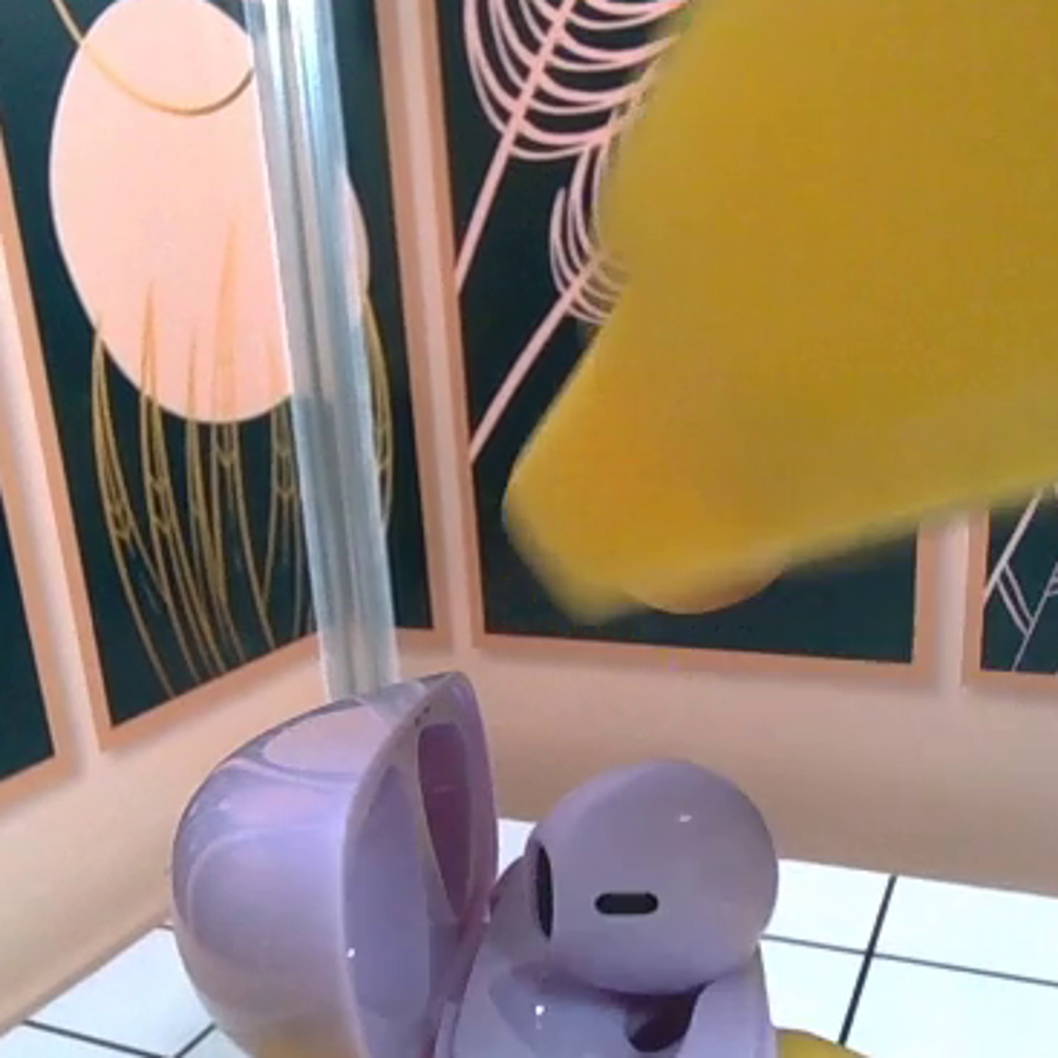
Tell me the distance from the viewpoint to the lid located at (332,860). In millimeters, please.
~69 millimeters
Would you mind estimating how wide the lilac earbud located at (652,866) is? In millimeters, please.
~17 millimeters
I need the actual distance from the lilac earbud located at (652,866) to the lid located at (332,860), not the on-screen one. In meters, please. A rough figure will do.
~0.02 meters
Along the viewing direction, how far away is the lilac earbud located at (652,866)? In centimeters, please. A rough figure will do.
~7 centimeters
